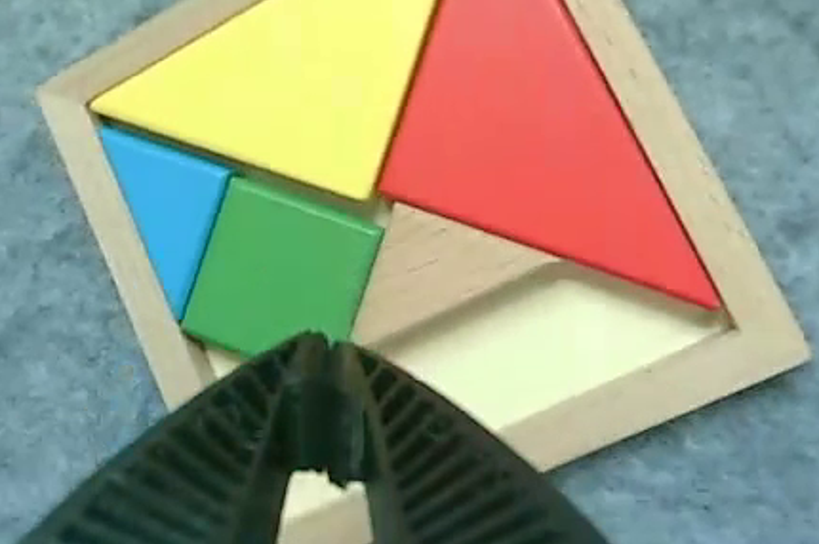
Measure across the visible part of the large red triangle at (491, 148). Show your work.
Real span ≈ 4.6 cm
Endpoints: (394, 200), (606, 87)
Apparent span = sqrt((606 - 394)^2 + (200 - 87)^2) = 240 px
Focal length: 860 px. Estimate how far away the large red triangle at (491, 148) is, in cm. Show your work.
Depth = focal length * real span / apparent span = 860 * 4.6 / 240 = 16.5 cm
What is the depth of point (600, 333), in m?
0.167
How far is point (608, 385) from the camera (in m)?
0.161
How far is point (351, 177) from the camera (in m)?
0.172
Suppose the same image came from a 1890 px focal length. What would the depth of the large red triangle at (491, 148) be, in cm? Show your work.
Depth = focal length * real span / apparent span = 1890 * 4.6 / 240 = 36.2 cm
